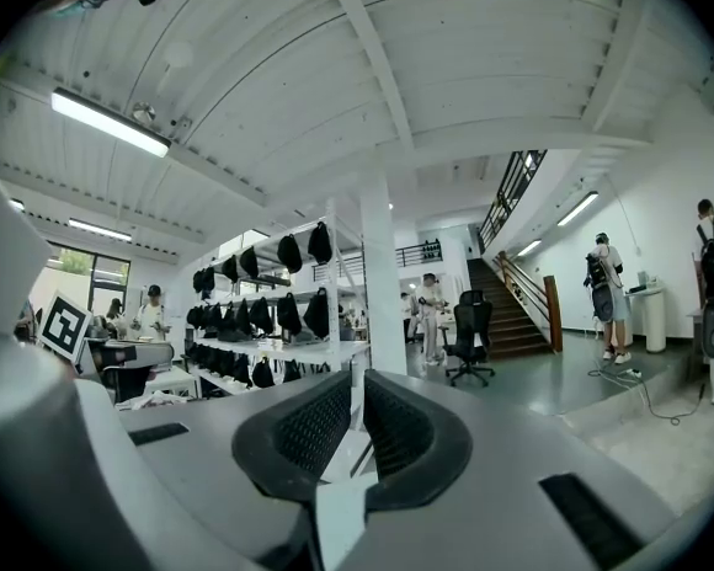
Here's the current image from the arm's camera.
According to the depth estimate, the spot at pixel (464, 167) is 503 cm from the camera.
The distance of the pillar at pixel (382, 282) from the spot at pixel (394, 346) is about 49 cm.
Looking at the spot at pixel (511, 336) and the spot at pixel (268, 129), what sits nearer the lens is the spot at pixel (268, 129).
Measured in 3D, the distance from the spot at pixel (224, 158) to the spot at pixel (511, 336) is 496 cm.
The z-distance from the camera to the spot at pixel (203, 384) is 206 cm.
